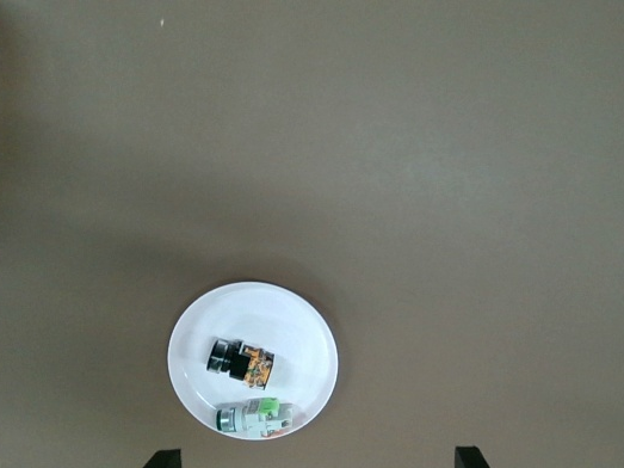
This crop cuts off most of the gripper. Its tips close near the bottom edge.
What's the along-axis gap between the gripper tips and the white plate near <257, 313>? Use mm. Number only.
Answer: 340
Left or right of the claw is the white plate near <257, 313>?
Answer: left
